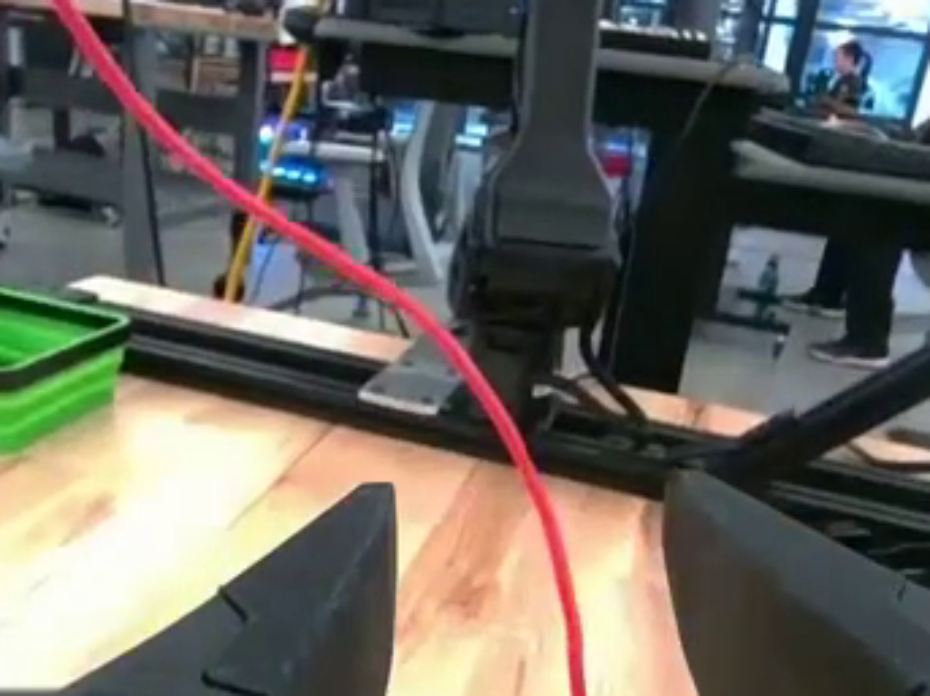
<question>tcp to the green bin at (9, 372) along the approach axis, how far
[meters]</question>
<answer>Only counting the approach direction, the green bin at (9, 372) is forward of the fingertip plane by 0.314 m.</answer>
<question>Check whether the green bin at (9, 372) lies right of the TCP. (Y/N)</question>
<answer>N</answer>
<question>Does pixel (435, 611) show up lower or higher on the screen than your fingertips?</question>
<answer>In the image, pixel (435, 611) appears lower than the fingertips.</answer>
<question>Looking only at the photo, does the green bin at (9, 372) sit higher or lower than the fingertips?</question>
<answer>In the photo, the green bin at (9, 372) appears higher than the fingertips.</answer>
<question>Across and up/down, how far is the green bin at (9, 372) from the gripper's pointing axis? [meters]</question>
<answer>Aligning the claw with the green bin at (9, 372) in gripper coordinates takes 0.230 m left and 0.095 m down.</answer>
